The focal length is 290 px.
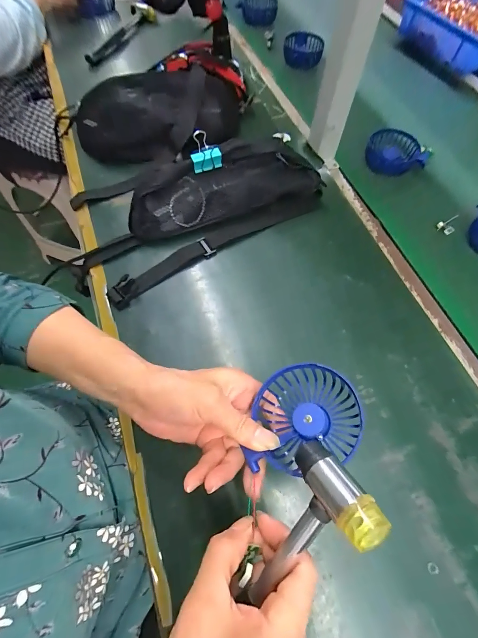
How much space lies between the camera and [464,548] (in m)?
0.269

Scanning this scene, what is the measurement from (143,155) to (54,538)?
0.532 meters

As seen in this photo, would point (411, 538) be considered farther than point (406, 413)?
No

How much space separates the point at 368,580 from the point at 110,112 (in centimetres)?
71.2

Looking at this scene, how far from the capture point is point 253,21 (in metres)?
0.742

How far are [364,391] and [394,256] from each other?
0.221 m

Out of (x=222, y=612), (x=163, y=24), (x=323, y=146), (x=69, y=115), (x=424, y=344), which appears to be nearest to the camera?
(x=222, y=612)

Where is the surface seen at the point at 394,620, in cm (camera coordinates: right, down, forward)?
(14.3, 27.7, 24.6)

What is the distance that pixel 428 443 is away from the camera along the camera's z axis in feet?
1.029

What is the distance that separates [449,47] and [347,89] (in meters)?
0.449

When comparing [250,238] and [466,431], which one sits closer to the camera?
[466,431]

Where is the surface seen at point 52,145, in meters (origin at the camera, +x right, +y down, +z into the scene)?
(-0.463, -0.431, 0.770)

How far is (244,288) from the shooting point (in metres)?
0.407

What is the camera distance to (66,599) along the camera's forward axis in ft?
0.694

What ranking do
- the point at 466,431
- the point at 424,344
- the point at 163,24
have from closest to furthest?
1. the point at 466,431
2. the point at 424,344
3. the point at 163,24

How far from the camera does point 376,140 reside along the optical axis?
527mm

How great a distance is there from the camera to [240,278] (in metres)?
0.414

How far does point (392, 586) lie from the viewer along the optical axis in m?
0.257

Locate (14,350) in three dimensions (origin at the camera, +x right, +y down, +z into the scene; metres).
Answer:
(-0.212, 0.031, 0.282)

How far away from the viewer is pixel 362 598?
25.6 cm

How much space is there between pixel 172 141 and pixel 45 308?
1.189 ft

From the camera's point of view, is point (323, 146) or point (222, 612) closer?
point (222, 612)

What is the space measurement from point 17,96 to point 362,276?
872 millimetres
